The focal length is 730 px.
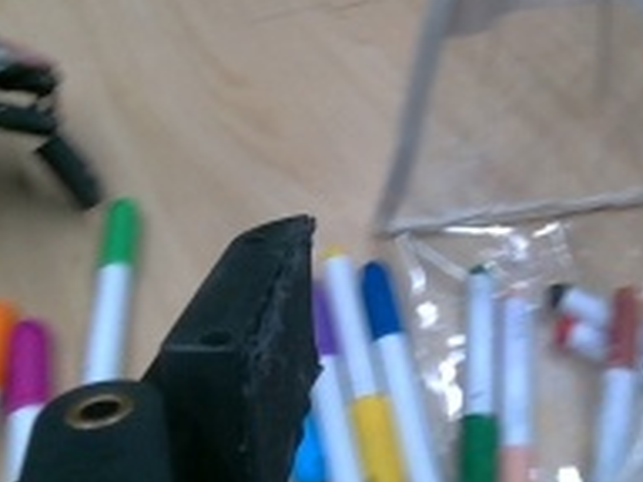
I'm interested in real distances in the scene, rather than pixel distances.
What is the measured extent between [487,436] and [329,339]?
86mm

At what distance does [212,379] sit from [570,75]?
1.595 ft

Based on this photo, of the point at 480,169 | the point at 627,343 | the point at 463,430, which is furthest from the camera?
the point at 480,169

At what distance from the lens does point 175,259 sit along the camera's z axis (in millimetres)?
391

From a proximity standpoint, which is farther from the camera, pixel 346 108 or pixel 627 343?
pixel 346 108

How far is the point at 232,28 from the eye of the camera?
523 mm

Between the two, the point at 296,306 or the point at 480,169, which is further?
the point at 480,169

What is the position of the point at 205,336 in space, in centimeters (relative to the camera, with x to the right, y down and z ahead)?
(-1.1, 0.9, 7.3)

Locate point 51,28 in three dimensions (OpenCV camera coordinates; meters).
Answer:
(-0.179, -0.144, 0.514)

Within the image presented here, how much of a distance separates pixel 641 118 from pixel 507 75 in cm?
9.7

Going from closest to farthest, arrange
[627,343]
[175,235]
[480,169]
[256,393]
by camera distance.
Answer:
[256,393] < [627,343] < [175,235] < [480,169]

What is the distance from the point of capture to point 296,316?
87mm

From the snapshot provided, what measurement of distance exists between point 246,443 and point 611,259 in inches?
14.46

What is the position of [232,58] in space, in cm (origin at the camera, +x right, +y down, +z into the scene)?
(-5.8, -12.4, 50.1)

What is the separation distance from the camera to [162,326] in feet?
1.20

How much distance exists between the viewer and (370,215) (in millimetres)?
413

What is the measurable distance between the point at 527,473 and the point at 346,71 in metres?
0.30

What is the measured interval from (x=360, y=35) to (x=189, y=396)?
1.587 ft

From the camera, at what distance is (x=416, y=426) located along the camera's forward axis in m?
0.32

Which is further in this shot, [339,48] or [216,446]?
[339,48]

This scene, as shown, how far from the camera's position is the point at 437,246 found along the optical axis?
0.40m

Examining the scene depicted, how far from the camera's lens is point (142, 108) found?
0.47 metres

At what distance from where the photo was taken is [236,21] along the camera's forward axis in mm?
530
